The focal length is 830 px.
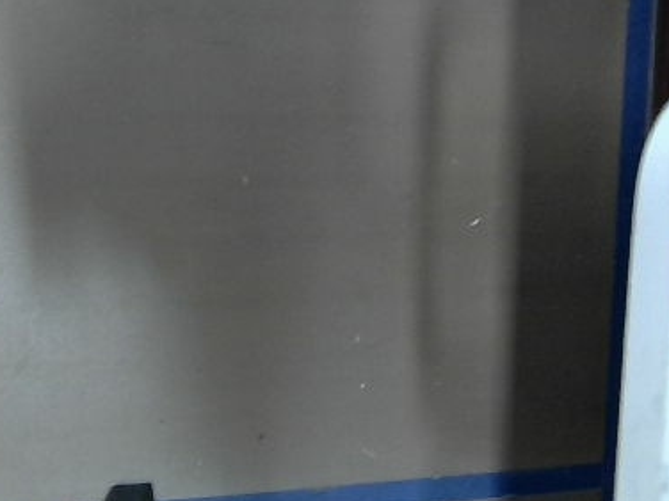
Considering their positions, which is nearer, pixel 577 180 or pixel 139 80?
pixel 139 80

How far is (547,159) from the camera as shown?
292 millimetres

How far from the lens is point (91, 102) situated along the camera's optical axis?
0.257 meters

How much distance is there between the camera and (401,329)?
0.954 feet

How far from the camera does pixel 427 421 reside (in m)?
0.299

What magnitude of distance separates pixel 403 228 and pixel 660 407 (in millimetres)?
151

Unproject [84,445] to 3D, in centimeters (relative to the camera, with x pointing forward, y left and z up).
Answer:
(27.5, 8.2, -6.4)

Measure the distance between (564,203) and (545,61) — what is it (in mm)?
50

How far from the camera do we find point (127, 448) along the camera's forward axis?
0.911 ft

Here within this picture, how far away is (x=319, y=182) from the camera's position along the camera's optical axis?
0.907ft

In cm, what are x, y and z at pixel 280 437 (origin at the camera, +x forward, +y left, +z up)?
(28.8, 1.9, -6.5)

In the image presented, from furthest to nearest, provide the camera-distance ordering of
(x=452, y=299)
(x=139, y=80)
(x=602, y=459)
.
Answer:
(x=602, y=459) > (x=452, y=299) > (x=139, y=80)

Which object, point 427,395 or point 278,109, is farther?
point 427,395

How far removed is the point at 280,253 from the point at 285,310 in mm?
20

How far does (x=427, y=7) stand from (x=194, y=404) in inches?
6.04

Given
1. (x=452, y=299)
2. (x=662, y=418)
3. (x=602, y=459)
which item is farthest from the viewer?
(x=602, y=459)

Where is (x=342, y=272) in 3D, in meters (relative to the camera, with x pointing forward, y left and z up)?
(0.283, -0.003, -0.008)

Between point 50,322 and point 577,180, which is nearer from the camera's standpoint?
point 50,322

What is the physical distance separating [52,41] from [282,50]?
71 millimetres

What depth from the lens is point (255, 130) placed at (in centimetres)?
26.9

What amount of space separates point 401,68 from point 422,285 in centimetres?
7.5

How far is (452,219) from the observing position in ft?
0.945

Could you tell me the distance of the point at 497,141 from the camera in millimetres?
287
